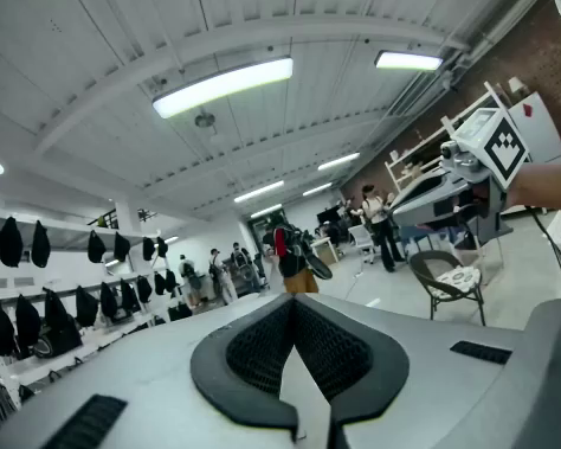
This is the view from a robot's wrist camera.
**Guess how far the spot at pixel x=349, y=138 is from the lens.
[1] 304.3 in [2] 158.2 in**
2

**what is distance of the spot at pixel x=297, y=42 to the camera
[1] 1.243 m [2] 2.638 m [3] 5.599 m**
1

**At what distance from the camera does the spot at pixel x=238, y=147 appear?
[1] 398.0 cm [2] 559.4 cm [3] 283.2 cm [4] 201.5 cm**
3

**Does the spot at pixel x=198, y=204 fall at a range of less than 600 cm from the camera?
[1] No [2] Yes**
2

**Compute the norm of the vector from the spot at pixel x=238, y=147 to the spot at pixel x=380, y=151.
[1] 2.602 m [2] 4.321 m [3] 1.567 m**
2

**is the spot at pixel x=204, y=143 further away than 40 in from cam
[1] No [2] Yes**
2

